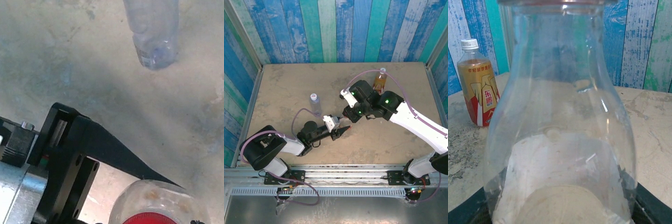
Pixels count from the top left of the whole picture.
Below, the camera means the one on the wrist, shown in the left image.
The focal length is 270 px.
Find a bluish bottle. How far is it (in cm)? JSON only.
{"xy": [152, 22], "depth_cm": 26.3}
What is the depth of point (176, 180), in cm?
33.7
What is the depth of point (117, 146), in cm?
15.7
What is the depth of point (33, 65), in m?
0.390
